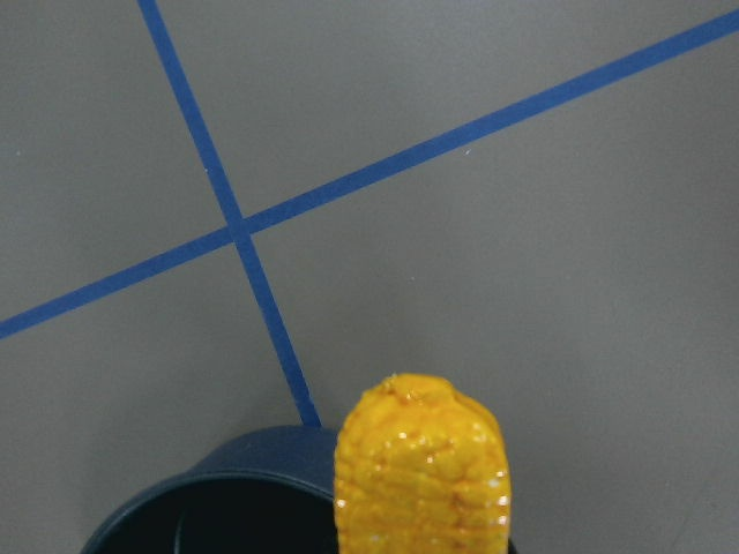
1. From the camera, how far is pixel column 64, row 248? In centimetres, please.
Roughly 32.0 centimeters.
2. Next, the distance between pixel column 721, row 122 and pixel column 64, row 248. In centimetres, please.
Just about 36.9 centimeters.
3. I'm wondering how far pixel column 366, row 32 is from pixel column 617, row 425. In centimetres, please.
My estimate is 24.8 centimeters.
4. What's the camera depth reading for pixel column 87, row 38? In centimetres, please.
31.5 centimeters from the camera.
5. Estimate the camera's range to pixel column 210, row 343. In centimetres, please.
Roughly 30.7 centimeters from the viewpoint.
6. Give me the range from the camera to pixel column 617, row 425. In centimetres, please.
Around 27.6 centimeters.
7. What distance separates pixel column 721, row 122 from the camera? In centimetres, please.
Around 26.7 centimeters.
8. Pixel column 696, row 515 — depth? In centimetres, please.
I'd say 27.1 centimeters.
